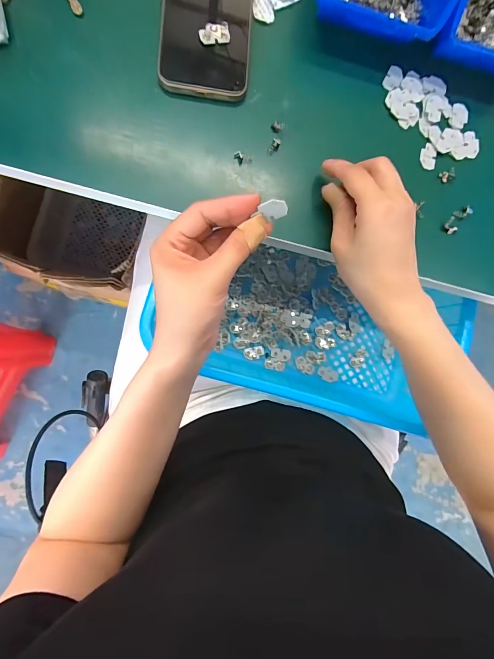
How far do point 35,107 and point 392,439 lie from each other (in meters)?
0.532

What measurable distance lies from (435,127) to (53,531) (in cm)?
51.5

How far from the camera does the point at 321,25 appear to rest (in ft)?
1.111

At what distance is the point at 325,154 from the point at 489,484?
32.4cm

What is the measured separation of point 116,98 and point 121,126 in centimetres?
2.5

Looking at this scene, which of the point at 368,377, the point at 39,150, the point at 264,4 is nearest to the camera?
the point at 39,150

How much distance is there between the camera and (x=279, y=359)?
1.444ft

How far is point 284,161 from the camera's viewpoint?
316mm

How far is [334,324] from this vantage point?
45.2 cm

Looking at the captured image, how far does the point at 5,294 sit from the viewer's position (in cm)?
93.2

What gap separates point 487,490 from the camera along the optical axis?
0.949 ft

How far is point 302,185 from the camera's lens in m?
0.320

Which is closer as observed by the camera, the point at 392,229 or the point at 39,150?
the point at 392,229

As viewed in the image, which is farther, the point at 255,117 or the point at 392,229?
the point at 255,117

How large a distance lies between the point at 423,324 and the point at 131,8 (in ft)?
1.212

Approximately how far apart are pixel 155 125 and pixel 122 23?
0.305 feet

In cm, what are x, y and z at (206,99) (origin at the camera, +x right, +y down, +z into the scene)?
(-3.6, -20.5, 30.6)

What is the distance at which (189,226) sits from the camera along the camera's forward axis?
245 millimetres

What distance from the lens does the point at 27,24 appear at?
293mm

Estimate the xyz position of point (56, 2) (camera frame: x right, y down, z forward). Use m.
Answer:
(-0.165, -0.284, 0.298)

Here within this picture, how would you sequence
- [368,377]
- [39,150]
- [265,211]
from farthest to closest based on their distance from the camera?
[368,377] → [39,150] → [265,211]

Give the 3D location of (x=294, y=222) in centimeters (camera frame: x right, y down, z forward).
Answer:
(4.5, -10.2, 32.5)

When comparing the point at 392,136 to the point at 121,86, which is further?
the point at 392,136
